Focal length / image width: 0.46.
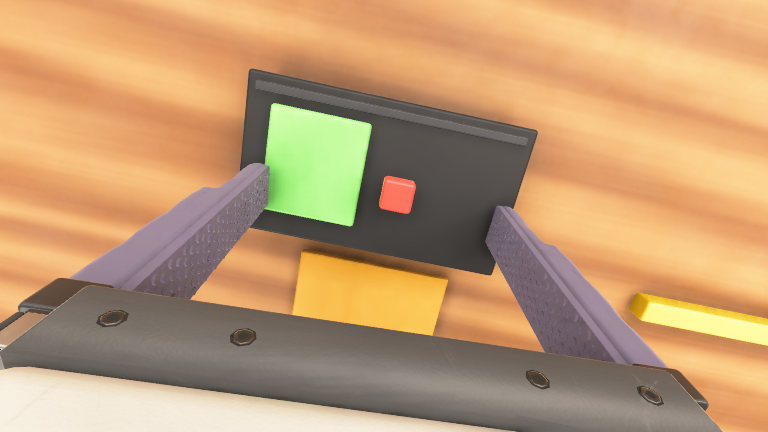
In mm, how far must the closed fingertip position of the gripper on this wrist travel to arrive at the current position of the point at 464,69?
103

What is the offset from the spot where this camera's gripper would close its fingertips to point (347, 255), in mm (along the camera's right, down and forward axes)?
(-26, 36, 61)

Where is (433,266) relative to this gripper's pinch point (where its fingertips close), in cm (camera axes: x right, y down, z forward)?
(3.8, 4.4, 6.2)

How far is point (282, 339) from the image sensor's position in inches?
2.77

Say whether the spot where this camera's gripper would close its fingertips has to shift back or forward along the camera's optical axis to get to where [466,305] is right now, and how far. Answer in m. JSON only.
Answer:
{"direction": "forward", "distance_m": 0.071}

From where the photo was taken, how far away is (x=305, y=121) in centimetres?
19.5

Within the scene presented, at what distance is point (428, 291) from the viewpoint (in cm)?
27.0

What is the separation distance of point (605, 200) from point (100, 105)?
1.144 ft

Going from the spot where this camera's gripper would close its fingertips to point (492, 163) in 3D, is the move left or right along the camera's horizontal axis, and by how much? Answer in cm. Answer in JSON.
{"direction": "right", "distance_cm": 6.2}

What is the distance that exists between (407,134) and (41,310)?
0.16 m

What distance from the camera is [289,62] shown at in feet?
0.76

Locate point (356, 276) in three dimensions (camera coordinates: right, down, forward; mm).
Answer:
(-20, 45, 268)

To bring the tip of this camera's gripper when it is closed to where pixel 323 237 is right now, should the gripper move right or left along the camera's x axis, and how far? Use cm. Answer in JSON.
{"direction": "left", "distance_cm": 3.5}

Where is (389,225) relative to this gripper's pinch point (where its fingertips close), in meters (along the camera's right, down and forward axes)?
(0.004, 0.012, 0.007)

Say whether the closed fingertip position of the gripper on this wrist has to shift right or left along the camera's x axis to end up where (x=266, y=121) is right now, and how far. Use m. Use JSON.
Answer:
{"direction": "left", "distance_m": 0.063}

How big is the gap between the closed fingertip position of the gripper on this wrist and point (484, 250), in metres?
0.07

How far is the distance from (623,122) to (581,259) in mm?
98

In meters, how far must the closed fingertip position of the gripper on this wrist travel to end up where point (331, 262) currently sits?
0.08

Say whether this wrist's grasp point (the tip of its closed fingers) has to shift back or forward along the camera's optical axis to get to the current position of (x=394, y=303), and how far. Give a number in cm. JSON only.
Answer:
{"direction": "forward", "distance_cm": 6.5}

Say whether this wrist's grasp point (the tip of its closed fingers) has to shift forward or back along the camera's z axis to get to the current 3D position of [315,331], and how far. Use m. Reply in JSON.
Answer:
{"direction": "back", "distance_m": 0.134}
